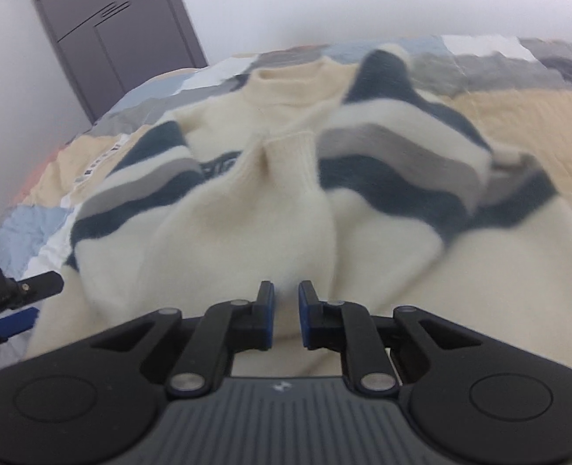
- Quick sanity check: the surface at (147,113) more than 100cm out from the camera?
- No
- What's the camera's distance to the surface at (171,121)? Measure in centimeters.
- 43.9cm
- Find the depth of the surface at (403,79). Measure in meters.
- 0.271m
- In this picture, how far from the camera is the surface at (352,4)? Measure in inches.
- 36.0in
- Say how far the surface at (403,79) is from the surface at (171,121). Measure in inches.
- 12.9in
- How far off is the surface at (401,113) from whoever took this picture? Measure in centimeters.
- 24.6cm
